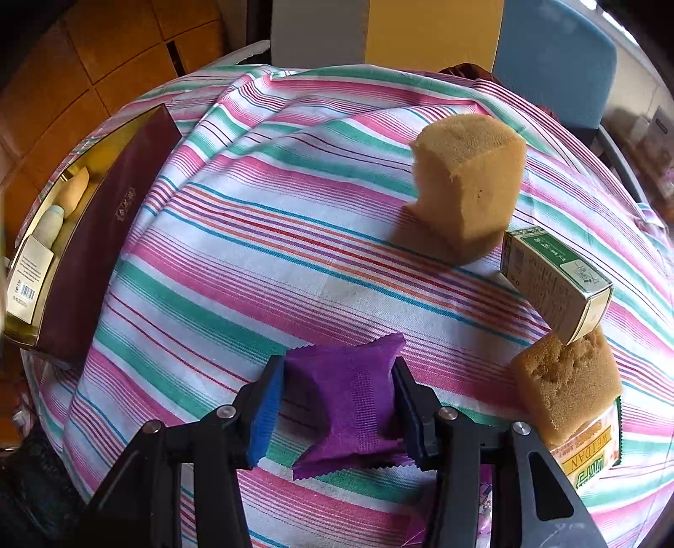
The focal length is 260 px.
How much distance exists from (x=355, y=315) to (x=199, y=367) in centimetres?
9.1

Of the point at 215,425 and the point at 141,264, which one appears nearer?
the point at 215,425

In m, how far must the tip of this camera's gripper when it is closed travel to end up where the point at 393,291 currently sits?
0.051

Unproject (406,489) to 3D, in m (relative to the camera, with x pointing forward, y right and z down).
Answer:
(0.098, 0.035, 0.095)

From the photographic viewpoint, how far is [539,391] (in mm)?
92

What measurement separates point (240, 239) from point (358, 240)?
0.075 metres

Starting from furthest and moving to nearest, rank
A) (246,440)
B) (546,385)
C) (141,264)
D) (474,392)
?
(141,264), (474,392), (546,385), (246,440)

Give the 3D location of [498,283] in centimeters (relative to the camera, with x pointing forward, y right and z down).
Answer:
(14.1, 10.3, -0.8)

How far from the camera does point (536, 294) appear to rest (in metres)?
0.109

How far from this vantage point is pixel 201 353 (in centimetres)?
12.8

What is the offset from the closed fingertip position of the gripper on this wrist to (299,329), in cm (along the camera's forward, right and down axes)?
(0.4, -2.0, -1.8)

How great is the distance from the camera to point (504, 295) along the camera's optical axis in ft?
0.451

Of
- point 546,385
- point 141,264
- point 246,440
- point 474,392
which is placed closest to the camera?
point 246,440

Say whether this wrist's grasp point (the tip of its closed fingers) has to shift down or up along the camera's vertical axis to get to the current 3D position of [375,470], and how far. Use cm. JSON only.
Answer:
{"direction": "down", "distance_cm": 4.8}

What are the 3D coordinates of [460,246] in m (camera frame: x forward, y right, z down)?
(0.133, 0.071, -0.028)

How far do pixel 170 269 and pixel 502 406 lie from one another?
0.219m

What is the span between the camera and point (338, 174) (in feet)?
0.580

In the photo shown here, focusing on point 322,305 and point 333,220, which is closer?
point 322,305

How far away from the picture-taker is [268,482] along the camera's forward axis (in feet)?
0.329

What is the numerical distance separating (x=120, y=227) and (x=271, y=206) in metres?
0.140

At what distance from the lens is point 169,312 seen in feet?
0.448

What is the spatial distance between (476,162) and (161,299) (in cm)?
18.8

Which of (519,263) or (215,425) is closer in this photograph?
(215,425)

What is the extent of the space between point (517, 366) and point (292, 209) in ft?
0.538

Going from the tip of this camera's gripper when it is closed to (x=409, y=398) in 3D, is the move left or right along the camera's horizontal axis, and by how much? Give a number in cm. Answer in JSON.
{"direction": "right", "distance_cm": 2.6}

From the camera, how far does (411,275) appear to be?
0.475 ft

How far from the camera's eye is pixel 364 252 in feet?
0.495
